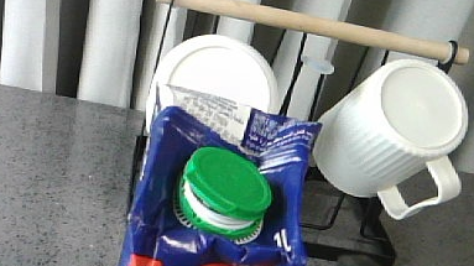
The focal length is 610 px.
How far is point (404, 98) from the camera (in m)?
0.426
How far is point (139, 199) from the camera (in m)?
0.189
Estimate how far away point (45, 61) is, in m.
0.633
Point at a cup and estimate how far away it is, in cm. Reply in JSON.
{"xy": [396, 126], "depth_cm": 41.6}
